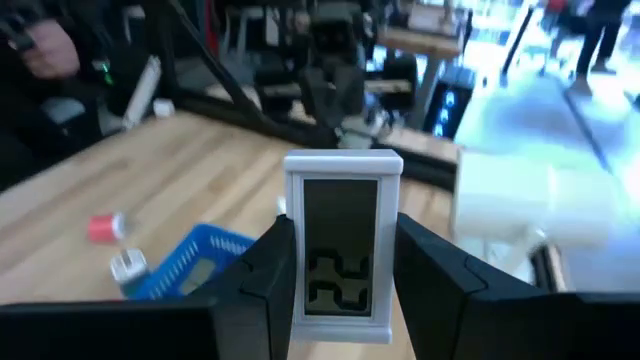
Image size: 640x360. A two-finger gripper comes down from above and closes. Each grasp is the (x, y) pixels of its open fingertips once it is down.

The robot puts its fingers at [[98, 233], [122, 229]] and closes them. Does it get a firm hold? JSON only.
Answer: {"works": false, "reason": "too_narrow"}

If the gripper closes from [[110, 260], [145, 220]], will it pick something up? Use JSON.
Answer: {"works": false, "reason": "slips"}

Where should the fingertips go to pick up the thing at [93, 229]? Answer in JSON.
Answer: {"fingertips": [[79, 237], [139, 227]]}

